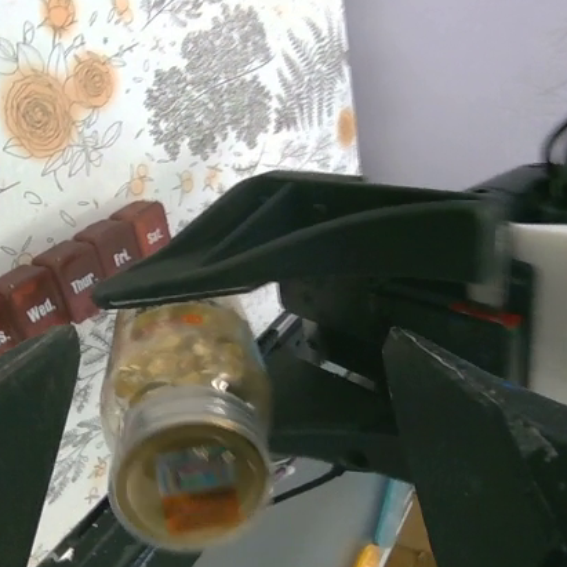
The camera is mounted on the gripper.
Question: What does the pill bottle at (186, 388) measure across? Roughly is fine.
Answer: approximately 0.05 m

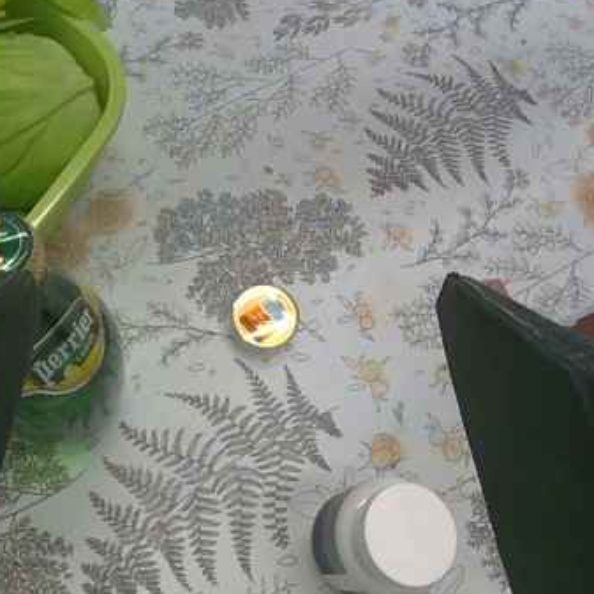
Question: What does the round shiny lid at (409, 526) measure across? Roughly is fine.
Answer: approximately 0.04 m

